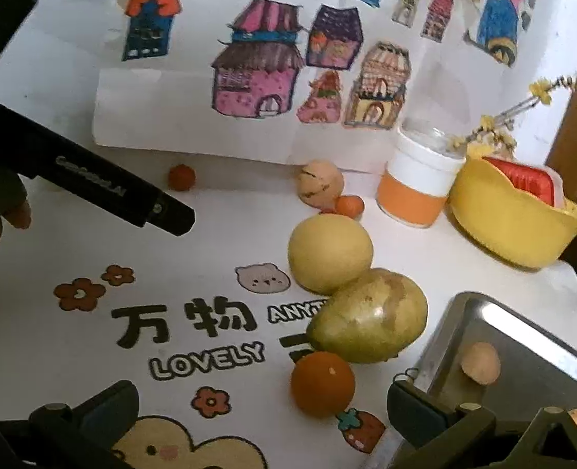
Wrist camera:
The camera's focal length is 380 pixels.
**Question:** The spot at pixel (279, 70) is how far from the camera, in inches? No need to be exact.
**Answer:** 13 in

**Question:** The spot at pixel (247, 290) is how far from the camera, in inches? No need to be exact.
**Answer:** 10 in

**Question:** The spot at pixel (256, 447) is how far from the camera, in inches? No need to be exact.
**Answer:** 6 in

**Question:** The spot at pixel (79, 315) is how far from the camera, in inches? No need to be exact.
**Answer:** 8 in

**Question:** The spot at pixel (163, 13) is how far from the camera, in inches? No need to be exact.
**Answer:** 10 in

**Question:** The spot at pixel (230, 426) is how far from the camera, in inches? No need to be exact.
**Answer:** 6 in

